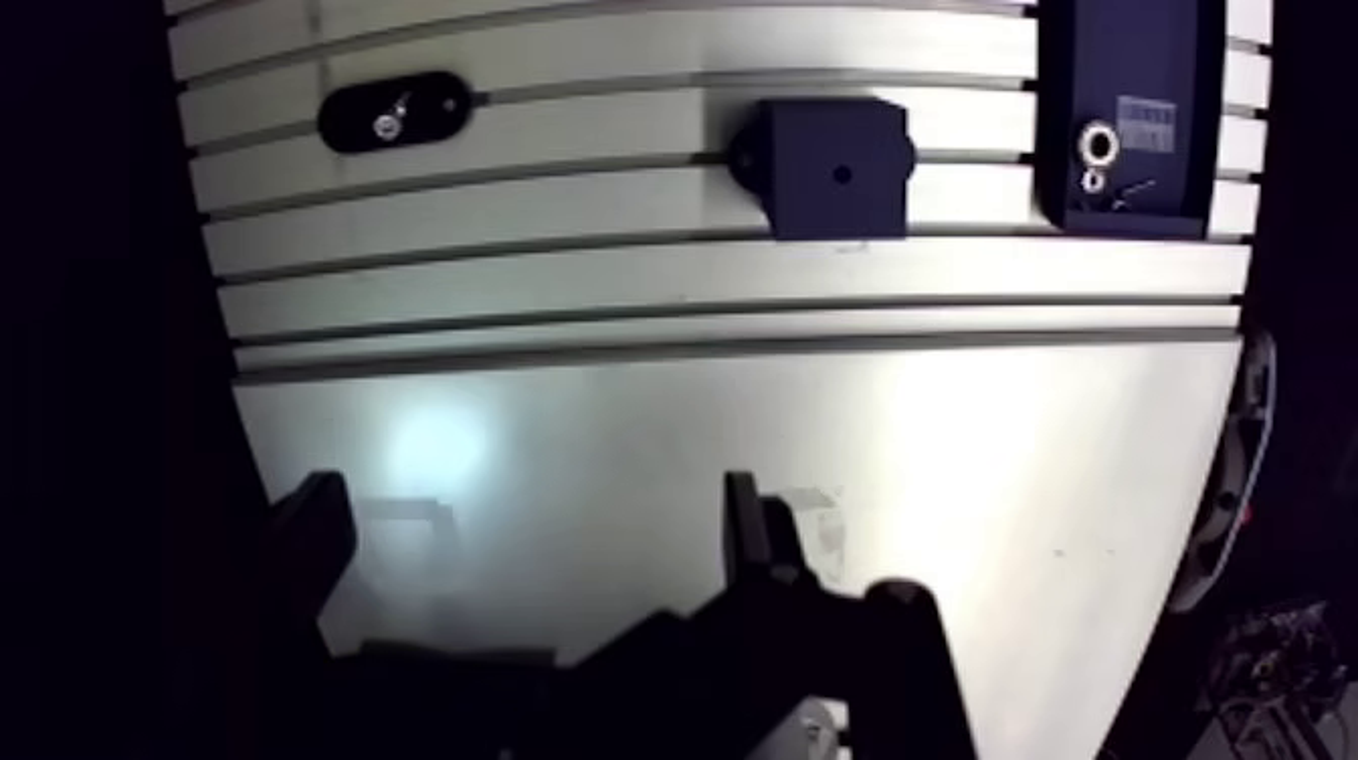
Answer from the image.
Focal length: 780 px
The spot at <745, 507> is 36.0 cm above the table.
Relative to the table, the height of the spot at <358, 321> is 0.0 cm.
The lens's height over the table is 48.6 cm.
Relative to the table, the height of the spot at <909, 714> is 42.0 cm.
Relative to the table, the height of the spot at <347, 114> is 2.1 cm.
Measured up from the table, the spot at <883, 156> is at 7.0 cm.
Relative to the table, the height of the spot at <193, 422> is 6.4 cm.
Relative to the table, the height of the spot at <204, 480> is 7.3 cm.
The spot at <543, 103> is 0.0 cm above the table.
